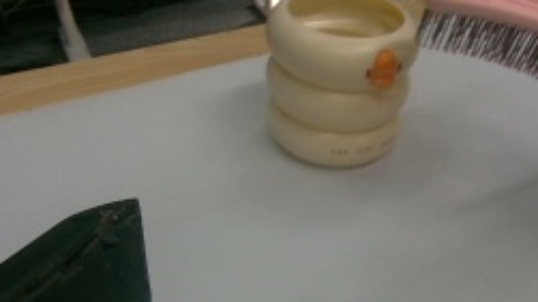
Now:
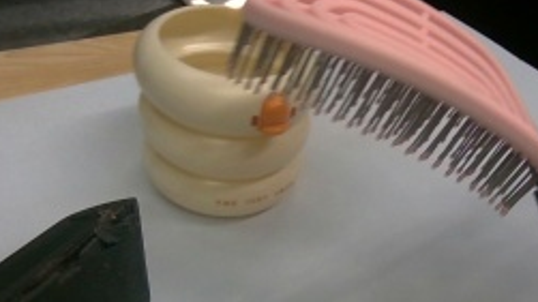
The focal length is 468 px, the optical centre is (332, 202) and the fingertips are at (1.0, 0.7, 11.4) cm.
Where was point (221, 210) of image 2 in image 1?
[335, 160]
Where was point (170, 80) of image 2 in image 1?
[299, 43]
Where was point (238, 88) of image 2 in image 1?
[356, 46]
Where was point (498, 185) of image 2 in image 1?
out of view
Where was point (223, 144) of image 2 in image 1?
[340, 98]
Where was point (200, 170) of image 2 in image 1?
[319, 123]
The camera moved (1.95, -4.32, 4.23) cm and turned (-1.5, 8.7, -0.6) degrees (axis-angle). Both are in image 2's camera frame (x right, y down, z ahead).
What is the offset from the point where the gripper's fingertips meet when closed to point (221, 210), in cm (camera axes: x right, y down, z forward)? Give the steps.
In image 1: (335, 160)
Lens distortion: small
Without the rotation = (335, 160) rotated by (1.5, -8.7, 0.6) degrees = (264, 147)
Parallax in y = 147 - 210 = -63 px
Pixels from centre = 147 - 202 = -55 px
Depth = (focal length * move down - pixels from centre * move ahead) / parallax = (468 * (-4.32) - (-55) * 4.23) / (-63) = (-2021.76 - (-232.65)) / (-63) = -1789.11 / (-63) = 28.4 cm
Right of the camera = (x - centre x) * depth / focal length = (221 - 332) * 28.4 / 468 = -6.7 cm
Down from the camera = (y - centre y) * depth / focal length = (210 - 202) * 28.4 / 468 = 0.5 cm
From the fingertips = (right, down, depth) - fingertips = (-6.7, 0.5, 28.4) - (1.0, 0.7, 11.4) = (-7.7, -0.2, 17.0) cm
Between the fingers? no
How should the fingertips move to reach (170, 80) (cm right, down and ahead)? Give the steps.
In image 1: (299, 43)
Lens distortion: small
Without the rotation = (299, 43) rotated by (1.5, -8.7, 0.6) degrees = (227, 25)
Parallax in x = 227 - 170 = 57 px
Pixels from centre = 227 - 332 = -105 px
Depth = (focal length * move right - pixels from centre * move ahead) / parallax = (468 * 1.95 - (-105) * 4.23) / 57 = (912.6 - (-444.15)) / 57 = 1356.75 / 57 = 23.8 cm
Right of the camera = (x - centre x) * depth / focal length = (170 - 332) * 23.8 / 468 = -8.2 cm
Down from the camera = (y - centre y) * depth / focal length = (80 - 202) * 23.8 / 468 = -6.2 cm
From the fingertips = (right, down, depth) - fingertips = (-8.2, -6.2, 23.8) - (1.0, 0.7, 11.4) = (-9.2, -6.9, 12.4) cm
Between the fingers? no
